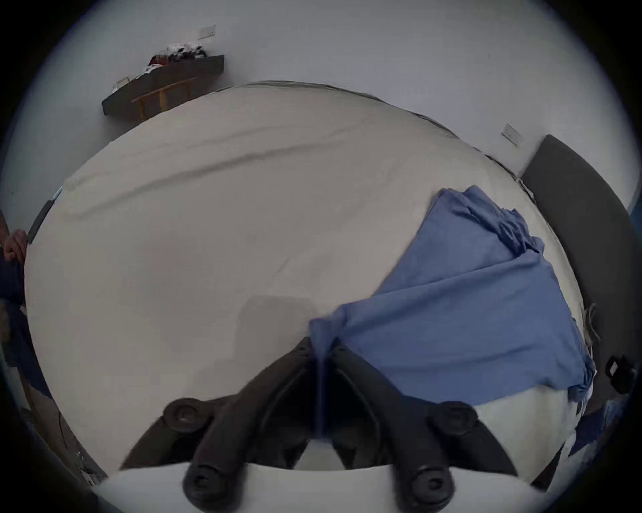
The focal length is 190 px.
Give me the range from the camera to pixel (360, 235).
17 cm.
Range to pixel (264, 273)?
13 cm.
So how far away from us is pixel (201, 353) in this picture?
9 cm.
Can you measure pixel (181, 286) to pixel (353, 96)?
107 cm.
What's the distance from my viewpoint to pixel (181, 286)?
11 cm.
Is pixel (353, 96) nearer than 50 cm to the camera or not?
No.
